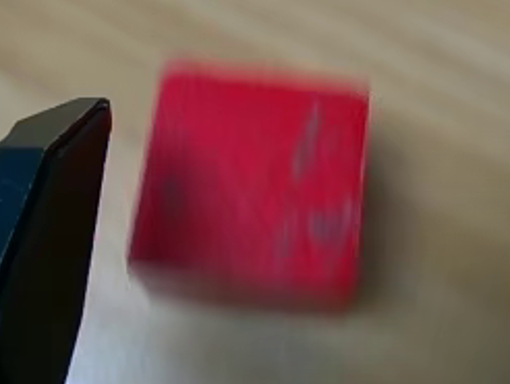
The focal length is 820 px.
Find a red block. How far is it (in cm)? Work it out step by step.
Position in the image: (251, 183)
Endpoints: (143, 172), (361, 203)
Apparent size = √((361 - 143)² + (203 - 172)²) = 220 px
True size ≈ 3.8 cm
Depth = focal length · true size / apparent size = 820 · 3.8 / 220 = 14.2 cm
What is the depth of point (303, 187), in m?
0.140
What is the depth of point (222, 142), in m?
0.143
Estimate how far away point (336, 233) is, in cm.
13.7
